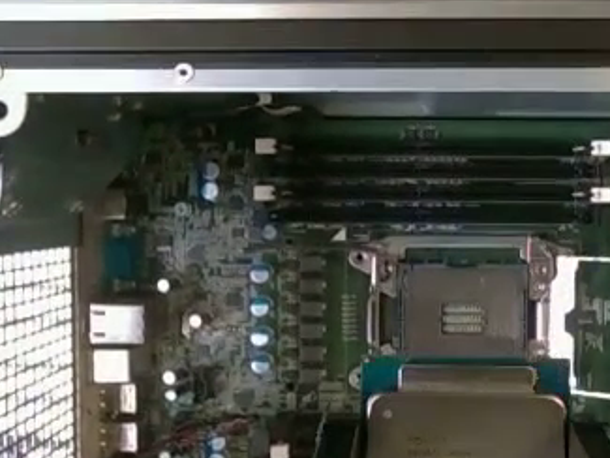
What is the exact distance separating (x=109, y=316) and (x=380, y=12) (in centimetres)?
19.6

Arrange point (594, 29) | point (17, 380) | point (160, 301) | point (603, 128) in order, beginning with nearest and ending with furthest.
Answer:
point (594, 29)
point (17, 380)
point (603, 128)
point (160, 301)

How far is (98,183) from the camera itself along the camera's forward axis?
29.8cm

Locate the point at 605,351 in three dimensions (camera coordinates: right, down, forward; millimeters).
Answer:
(138, 57, 327)

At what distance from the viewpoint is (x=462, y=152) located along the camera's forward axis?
1.092ft

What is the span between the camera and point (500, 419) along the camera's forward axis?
156 mm

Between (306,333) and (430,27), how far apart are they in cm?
18.5

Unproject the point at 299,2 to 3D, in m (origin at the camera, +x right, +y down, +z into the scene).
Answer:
(-0.001, -0.058, 0.192)

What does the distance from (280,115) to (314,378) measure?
119 millimetres

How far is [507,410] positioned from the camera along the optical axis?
15.6cm

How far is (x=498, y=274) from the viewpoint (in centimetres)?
33.0

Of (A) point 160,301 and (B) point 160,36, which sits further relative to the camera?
(A) point 160,301

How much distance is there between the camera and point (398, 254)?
0.338 m

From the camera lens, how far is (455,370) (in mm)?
163

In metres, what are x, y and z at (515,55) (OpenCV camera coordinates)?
(0.054, -0.045, 0.185)

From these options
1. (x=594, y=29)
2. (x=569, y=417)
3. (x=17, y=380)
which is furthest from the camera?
(x=17, y=380)

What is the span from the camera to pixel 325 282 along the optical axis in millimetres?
344

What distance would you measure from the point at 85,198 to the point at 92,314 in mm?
60

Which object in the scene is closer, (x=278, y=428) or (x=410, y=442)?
(x=410, y=442)

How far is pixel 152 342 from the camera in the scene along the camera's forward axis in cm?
34.6

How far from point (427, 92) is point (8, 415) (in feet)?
0.600

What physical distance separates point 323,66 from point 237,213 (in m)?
0.165

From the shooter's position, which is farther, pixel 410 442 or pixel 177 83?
pixel 177 83
